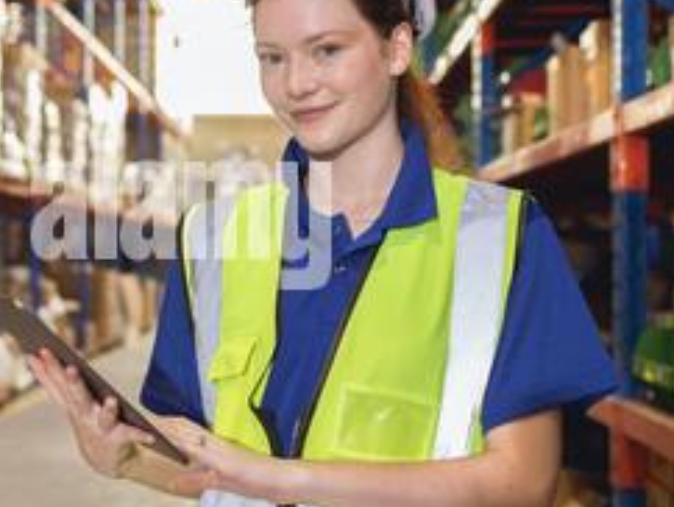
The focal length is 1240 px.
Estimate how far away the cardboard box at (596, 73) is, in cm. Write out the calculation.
Edges: (593, 20), (600, 111)
Actual size: about 28.7 cm
Size in the image = sqrt((600 - 593)^2 + (111 - 20)^2) = 91 px
Depth = focal length * actual size / size in the image = 1240 * 28.7 / 91 = 391.1 cm
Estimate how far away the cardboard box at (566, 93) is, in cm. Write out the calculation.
Edges: (561, 47), (567, 127)
Actual size: about 27.5 cm
Size in the image = sqrt((567 - 561)^2 + (127 - 47)^2) = 80 px
Depth = focal length * actual size / size in the image = 1240 * 27.5 / 80 = 426.2 cm
